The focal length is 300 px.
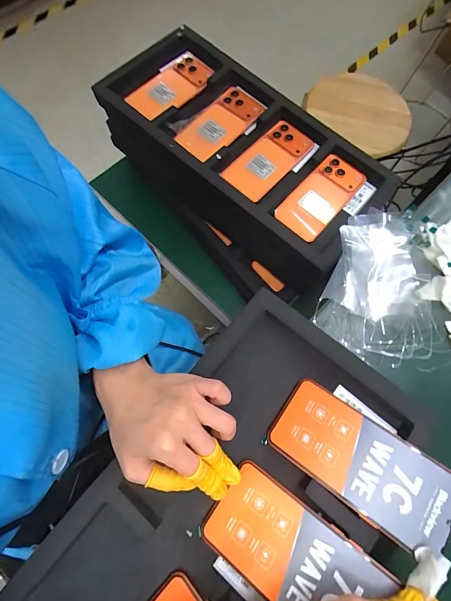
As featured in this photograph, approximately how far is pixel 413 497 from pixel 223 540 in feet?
0.554

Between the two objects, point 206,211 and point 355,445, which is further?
point 206,211

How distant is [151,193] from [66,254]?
441mm

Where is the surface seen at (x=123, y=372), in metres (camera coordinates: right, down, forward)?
(-0.095, 0.068, 0.286)

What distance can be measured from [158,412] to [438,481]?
24.9 centimetres

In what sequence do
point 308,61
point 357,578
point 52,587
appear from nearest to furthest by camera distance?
point 357,578 < point 52,587 < point 308,61

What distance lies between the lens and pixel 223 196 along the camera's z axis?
464 millimetres

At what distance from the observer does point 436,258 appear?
1.177 feet

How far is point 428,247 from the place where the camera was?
0.364 m

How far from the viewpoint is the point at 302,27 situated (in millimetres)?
543

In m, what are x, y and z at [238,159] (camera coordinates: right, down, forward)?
(0.022, -0.224, 0.478)

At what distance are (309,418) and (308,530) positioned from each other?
9.1 cm

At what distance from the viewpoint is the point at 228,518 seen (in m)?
0.270

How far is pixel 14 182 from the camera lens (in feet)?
0.654

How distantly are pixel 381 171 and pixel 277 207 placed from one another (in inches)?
7.04

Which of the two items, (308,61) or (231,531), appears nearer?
(231,531)

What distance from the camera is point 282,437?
291 millimetres

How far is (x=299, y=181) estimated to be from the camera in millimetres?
492

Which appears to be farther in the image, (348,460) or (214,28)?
(214,28)

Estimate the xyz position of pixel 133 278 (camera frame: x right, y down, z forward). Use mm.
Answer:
(-107, -26, 357)

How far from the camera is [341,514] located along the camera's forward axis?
0.852 ft

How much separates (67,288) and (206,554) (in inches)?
10.66

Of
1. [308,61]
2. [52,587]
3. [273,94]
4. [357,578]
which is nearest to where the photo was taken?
[357,578]
